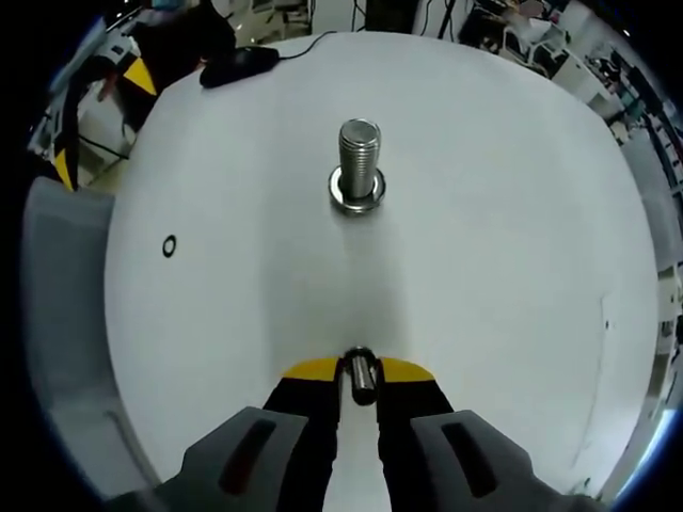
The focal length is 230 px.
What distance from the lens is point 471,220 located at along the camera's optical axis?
14.9 centimetres

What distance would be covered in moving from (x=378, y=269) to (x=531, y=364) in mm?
156

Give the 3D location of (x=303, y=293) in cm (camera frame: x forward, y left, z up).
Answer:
(13.9, 2.8, -2.1)

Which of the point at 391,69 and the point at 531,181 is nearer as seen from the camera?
the point at 531,181

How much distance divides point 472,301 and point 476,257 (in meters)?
0.031

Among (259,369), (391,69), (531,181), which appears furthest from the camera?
(391,69)

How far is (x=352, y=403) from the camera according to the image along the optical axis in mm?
125

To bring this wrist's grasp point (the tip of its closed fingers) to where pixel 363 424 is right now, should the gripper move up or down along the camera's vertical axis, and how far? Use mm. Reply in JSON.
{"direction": "down", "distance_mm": 46}

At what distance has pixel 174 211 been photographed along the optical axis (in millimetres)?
151

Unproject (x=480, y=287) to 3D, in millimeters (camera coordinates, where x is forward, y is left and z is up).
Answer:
(140, -92, -19)

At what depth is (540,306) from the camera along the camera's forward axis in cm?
13.6

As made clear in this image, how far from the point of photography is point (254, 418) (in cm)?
5.2

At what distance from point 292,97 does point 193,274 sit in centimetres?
18.3

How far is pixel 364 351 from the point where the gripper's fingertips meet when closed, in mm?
9

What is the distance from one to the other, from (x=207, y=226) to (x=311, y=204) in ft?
0.273

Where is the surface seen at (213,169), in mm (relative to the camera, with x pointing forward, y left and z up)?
(158, 116, 79)

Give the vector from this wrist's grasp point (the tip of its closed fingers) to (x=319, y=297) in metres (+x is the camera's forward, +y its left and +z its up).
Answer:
(0.013, 0.022, 0.039)

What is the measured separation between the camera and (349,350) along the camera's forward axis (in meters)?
0.132

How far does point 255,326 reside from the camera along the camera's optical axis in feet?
0.441

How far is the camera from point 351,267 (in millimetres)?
142

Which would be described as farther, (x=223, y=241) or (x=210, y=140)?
(x=210, y=140)

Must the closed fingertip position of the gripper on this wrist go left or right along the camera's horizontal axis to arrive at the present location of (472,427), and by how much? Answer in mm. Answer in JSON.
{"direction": "right", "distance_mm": 33}

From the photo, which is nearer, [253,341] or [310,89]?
[253,341]

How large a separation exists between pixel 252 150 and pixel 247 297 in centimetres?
11.9

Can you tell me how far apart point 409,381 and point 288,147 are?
0.176 metres

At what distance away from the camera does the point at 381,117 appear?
0.168 m

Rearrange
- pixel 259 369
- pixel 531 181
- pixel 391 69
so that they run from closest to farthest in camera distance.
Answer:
pixel 259 369, pixel 531 181, pixel 391 69
